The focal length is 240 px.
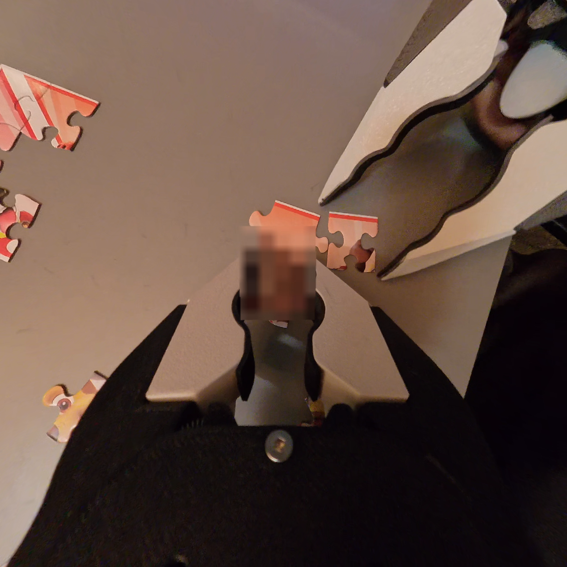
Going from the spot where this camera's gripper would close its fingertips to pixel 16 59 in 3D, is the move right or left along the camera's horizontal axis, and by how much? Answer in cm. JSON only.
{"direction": "left", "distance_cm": 17.7}

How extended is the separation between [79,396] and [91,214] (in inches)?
4.24

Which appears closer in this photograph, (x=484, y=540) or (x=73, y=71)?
(x=484, y=540)

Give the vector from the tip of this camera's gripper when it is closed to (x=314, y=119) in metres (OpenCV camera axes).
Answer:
(0.022, -0.103, 0.018)

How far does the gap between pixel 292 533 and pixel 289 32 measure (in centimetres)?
26.8

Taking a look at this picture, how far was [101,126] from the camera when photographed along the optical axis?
15.7cm

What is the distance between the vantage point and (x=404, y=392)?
0.065 meters

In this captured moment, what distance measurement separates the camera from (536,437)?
0.469ft

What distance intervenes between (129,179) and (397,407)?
187 millimetres

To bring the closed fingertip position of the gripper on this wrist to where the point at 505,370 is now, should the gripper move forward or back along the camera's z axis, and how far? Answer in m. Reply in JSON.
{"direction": "forward", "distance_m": 0.027}

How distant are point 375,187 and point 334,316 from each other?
0.119m

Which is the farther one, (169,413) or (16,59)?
(16,59)

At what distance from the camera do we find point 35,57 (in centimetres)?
16.0

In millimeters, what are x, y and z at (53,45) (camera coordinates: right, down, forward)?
(-157, -162, 162)

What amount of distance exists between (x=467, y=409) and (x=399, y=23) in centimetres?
27.2

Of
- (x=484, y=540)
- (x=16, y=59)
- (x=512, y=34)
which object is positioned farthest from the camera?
(x=16, y=59)

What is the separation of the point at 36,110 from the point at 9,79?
1.13 inches

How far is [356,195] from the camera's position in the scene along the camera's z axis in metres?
0.165

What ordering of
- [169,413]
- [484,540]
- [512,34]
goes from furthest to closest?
[512,34]
[169,413]
[484,540]

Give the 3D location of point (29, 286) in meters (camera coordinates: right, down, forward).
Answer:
(-0.149, 0.002, 0.140)

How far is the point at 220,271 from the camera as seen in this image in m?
0.151

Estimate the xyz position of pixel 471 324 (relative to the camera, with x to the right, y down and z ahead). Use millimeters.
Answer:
(126, 28, 159)

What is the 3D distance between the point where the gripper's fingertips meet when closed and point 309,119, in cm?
10.6

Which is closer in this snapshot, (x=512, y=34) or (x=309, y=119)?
(x=512, y=34)

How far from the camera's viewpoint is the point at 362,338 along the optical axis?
0.081 meters

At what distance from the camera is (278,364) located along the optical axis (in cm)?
14.6

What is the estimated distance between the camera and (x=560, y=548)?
0.113 meters
